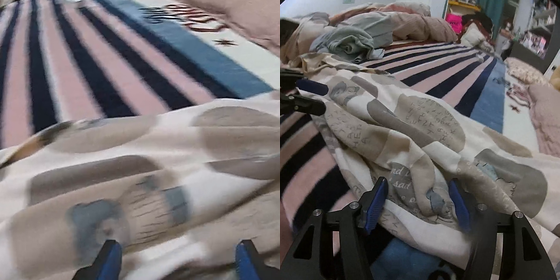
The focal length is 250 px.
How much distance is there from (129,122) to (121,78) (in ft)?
0.36

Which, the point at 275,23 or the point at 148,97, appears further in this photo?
the point at 275,23

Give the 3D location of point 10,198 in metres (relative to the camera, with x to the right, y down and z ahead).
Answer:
(-0.099, 0.040, 0.165)

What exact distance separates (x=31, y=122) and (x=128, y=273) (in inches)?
7.56

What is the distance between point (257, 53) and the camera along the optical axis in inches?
15.02

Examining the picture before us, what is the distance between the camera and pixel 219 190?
0.485 feet

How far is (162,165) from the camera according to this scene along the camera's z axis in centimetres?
18.9

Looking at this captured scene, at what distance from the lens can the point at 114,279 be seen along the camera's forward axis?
9.9 centimetres

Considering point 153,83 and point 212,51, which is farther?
point 212,51

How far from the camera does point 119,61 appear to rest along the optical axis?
0.35 meters

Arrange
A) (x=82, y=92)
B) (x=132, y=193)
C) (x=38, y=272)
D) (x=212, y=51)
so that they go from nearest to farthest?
(x=38, y=272) → (x=132, y=193) → (x=82, y=92) → (x=212, y=51)

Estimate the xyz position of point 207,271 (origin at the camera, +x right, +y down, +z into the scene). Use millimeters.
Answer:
(38, 76, 126)

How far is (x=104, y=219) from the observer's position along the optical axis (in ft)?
0.46

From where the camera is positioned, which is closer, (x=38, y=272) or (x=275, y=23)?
(x=38, y=272)

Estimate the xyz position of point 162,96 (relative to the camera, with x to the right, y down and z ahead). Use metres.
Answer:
(0.024, -0.049, 0.277)

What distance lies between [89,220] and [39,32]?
50.4cm

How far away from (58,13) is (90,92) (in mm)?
484

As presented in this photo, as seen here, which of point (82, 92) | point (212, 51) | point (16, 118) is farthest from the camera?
point (212, 51)

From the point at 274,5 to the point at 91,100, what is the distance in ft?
1.50

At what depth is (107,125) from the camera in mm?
218

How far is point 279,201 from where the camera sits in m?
0.15

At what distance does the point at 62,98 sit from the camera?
0.921 ft

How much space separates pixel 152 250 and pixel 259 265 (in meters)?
0.07
